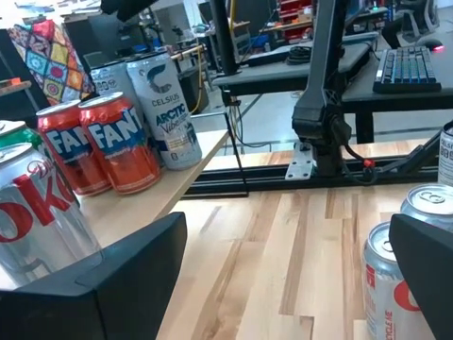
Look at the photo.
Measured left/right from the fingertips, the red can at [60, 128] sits 25.9 centimeters to the left.
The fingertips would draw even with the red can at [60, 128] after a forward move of 27.3 centimeters.
